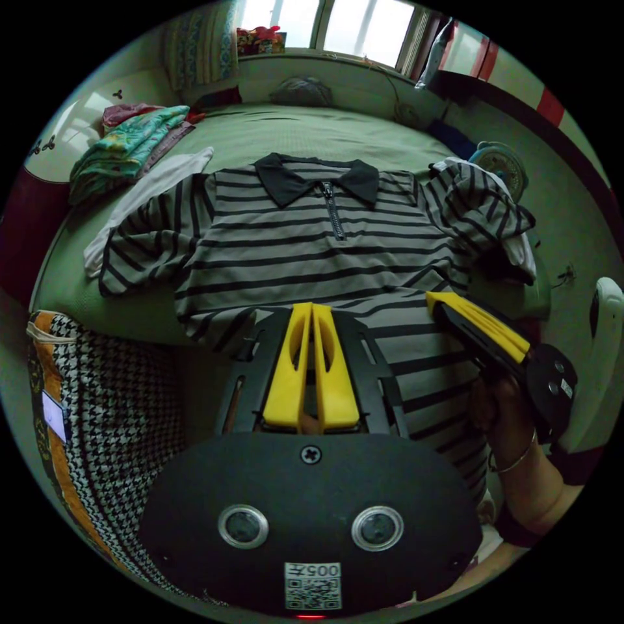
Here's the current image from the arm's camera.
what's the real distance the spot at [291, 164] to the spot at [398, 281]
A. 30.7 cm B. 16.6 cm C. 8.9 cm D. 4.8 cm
A.
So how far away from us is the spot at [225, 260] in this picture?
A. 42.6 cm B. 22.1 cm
B.
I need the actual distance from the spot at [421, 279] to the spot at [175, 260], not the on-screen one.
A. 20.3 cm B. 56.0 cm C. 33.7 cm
C.
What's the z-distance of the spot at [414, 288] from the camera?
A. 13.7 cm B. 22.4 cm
B.
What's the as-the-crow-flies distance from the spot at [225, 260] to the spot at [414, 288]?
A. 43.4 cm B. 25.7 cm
B.
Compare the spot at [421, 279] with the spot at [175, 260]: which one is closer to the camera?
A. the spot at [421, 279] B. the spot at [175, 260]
B.
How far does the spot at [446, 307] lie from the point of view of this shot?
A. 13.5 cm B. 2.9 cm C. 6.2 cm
A.
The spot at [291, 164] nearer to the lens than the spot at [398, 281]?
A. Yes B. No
B.
